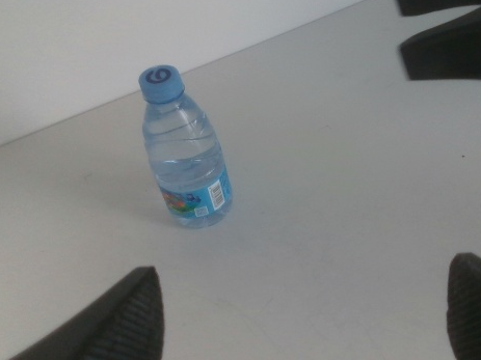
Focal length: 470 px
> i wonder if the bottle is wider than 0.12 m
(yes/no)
no
